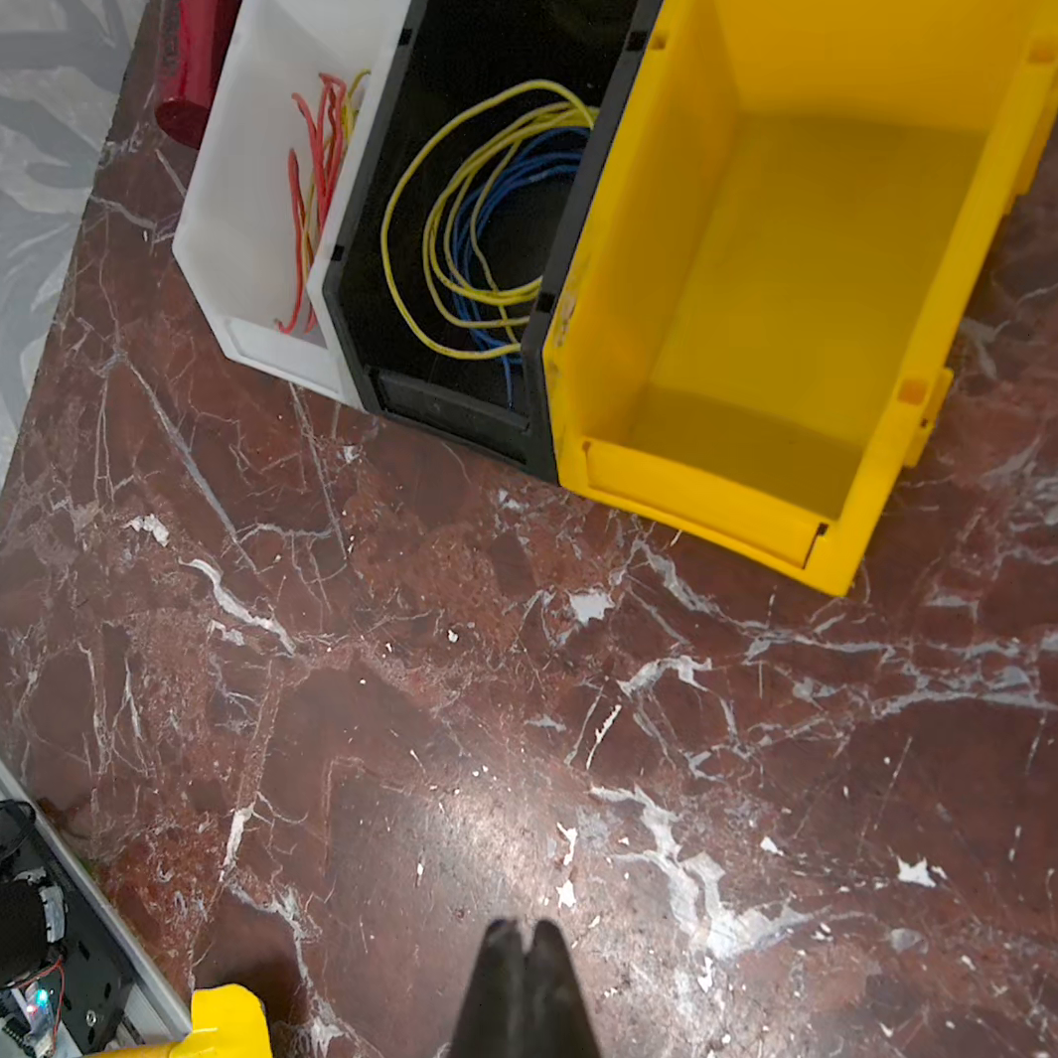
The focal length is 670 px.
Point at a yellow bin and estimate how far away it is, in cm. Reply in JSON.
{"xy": [846, 99], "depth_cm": 25.9}
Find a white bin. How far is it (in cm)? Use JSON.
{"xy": [323, 17], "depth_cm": 34.0}
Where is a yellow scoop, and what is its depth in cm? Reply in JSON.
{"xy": [230, 1051], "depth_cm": 39.5}
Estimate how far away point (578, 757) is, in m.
0.311
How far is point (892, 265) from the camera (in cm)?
26.1
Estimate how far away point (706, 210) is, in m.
0.289
